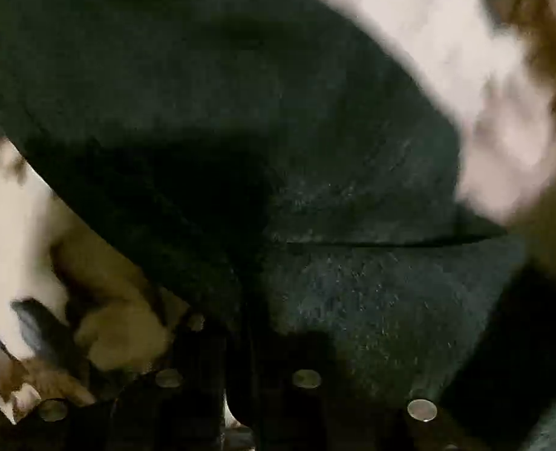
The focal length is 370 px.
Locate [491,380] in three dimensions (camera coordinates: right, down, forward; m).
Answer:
(0.098, 0.070, 0.138)

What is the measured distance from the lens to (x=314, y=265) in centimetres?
12.9

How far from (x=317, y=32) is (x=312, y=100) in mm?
28

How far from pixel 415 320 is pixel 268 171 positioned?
0.079m

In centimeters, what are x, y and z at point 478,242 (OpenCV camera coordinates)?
(8.7, 0.8, 14.4)

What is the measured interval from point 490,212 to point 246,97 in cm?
11.5

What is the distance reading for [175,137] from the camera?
0.123 m

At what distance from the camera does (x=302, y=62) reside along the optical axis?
0.413ft

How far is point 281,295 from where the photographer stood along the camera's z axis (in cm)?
12.3

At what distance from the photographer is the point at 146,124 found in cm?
12.2

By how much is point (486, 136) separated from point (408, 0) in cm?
6.5

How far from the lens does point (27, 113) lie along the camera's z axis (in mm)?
120

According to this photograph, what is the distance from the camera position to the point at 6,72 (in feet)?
0.375

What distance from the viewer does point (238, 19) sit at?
0.401 ft

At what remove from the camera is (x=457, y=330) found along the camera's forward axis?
0.138 metres

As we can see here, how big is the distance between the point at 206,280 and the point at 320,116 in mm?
69

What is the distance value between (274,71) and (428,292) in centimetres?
10.2

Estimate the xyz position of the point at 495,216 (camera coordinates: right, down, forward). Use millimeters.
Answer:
(98, -3, 146)
